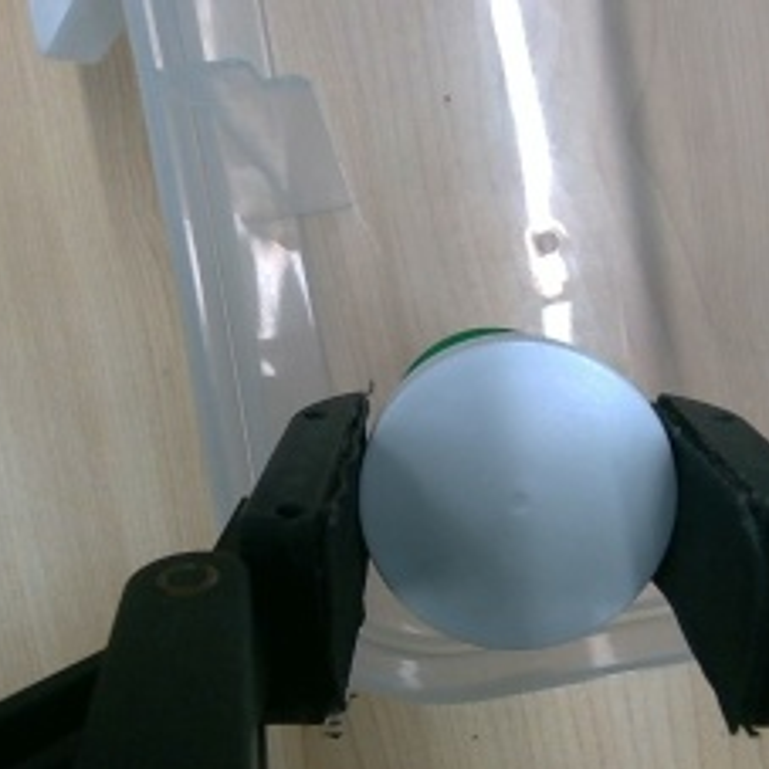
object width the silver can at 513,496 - 4 centimetres
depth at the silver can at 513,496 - 9 centimetres
